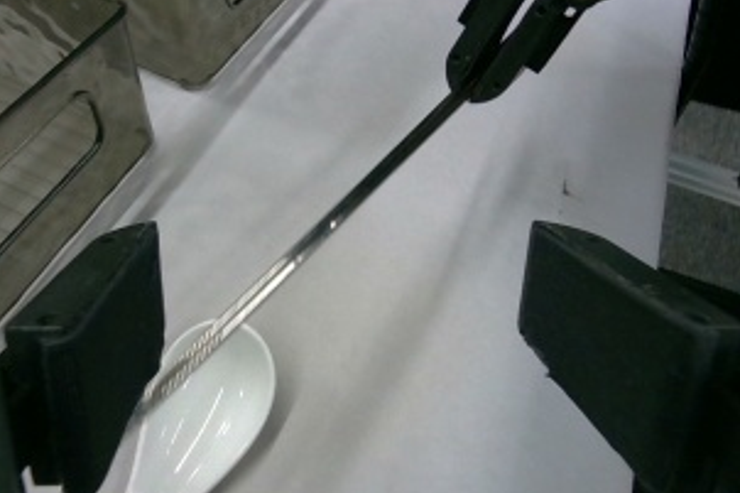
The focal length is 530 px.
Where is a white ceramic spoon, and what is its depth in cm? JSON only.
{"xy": [199, 430], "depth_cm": 19.1}
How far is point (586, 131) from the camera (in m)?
0.284
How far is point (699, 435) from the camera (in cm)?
6.6
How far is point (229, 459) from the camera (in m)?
0.183
